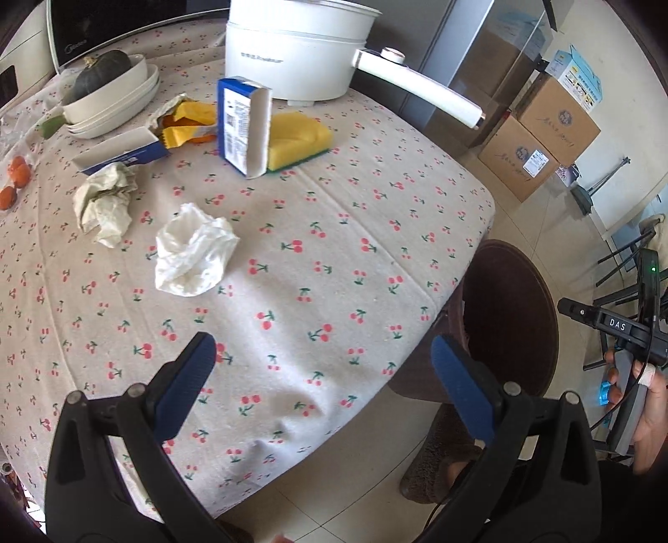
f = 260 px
Q: i need the depth for the yellow wrapper at pixel (188, 121)
[m] Digits only.
A: 0.204
Q: Can you tell how far the yellow sponge at pixel (299, 140) is from the camera in m? Digits only.
A: 0.242
Q: nearer the camera? the white electric pot at pixel (301, 46) or the beige crumpled napkin at pixel (107, 201)
A: beige crumpled napkin
Q: In this picture, how far from the camera is the blue-and-white carton at pixel (244, 125) in m? Digits only.
A: 0.188
Q: What's the straight distance from the cherry-print table at pixel (334, 267) over to the white electric pot at pixel (301, 46) in m? Digits only.
A: 0.285
Q: distance from camera to the flattened carton at pixel (121, 153) in m? Digits only.
A: 0.169
Q: How much farther than the white crumpled tissue at pixel (192, 251) is the cherry-print table at pixel (334, 267) from the camera in m? Digits only.
A: 0.044
Q: At what distance from the camera does the surface at (193, 120) appear in m? Digits only.
A: 0.206
